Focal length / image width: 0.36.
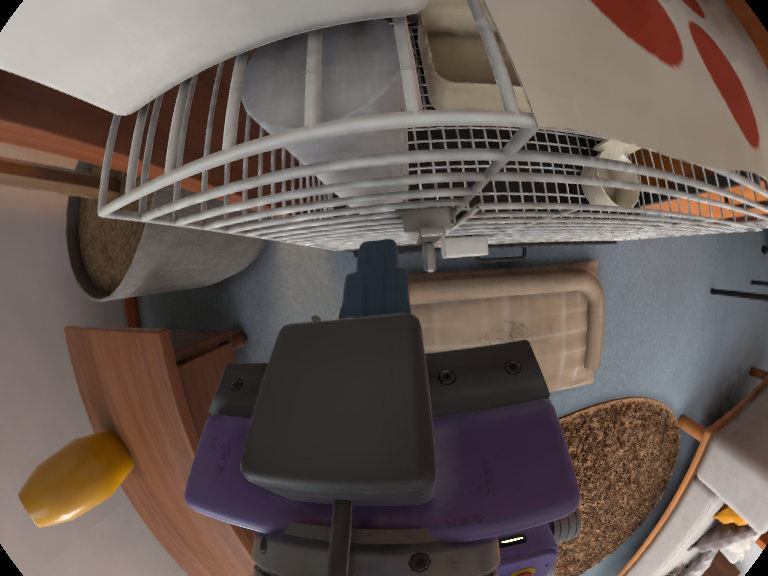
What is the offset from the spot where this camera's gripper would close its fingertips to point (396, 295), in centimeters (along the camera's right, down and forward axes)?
(0.7, 1.8, -4.8)

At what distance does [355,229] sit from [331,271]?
42.5cm

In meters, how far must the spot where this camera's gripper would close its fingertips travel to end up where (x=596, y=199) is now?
0.42

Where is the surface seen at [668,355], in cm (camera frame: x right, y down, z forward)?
(94.3, 22.4, 55.4)

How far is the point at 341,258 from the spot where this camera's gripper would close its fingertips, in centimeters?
47.9

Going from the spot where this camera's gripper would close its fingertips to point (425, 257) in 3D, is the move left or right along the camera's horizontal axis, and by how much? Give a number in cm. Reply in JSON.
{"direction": "right", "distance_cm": 2.7}

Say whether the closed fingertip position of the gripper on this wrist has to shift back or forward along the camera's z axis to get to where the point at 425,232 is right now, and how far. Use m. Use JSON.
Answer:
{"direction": "back", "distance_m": 0.020}

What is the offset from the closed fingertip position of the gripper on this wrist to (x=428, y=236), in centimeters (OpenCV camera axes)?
(2.4, -1.1, -1.9)

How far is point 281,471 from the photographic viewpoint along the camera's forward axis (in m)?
0.03

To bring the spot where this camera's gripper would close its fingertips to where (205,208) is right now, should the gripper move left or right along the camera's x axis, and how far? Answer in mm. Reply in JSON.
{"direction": "left", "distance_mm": 100}

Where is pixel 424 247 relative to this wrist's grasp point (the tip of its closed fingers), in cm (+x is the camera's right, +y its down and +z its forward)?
(2.7, -1.0, 1.3)

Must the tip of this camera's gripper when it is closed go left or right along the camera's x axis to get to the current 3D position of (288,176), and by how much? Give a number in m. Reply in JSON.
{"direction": "left", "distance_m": 0.028}

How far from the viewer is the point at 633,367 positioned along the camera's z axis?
57.3 cm

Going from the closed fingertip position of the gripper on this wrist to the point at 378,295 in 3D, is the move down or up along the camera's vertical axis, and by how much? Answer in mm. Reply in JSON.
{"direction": "down", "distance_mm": 18}

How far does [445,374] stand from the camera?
2.65 inches

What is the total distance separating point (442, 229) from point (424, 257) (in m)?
0.04

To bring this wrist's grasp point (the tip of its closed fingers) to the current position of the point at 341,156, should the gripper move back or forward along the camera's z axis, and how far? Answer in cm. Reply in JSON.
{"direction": "back", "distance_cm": 7.0}

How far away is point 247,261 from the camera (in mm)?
598

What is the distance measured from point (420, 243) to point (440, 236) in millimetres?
40

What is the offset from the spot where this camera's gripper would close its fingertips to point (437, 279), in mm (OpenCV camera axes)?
(110, -2, 397)
